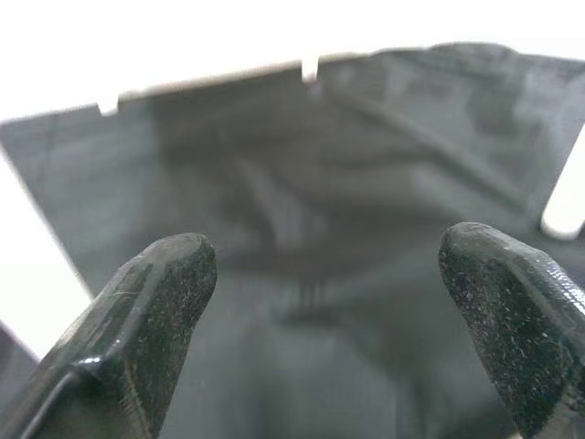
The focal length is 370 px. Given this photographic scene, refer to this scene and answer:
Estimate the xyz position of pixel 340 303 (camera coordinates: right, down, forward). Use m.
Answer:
(0.030, 0.058, 0.255)

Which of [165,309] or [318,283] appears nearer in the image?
[165,309]

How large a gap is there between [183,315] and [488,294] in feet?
0.215

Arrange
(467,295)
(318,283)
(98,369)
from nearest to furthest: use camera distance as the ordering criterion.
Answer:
(98,369) < (467,295) < (318,283)

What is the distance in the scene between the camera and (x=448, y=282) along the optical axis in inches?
3.82

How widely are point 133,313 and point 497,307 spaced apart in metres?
0.070

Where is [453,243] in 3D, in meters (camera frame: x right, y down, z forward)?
(0.040, 0.007, 0.094)

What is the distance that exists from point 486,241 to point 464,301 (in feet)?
0.051

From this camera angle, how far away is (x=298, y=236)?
32.1cm

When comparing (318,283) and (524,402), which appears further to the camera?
(318,283)

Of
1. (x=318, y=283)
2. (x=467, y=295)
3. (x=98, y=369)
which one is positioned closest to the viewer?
(x=98, y=369)

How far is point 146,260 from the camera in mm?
79

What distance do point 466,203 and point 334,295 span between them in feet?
0.507

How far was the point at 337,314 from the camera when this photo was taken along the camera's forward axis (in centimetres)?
24.9

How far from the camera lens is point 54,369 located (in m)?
0.056

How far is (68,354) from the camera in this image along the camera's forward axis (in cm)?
5.7

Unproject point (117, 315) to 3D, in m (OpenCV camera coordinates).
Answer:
(-0.031, 0.017, 0.063)

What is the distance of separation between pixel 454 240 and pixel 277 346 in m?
0.167

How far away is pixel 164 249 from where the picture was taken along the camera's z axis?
0.084 m

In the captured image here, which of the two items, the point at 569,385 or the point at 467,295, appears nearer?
the point at 569,385

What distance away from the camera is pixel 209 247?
3.85 inches

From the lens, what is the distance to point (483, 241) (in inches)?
3.36
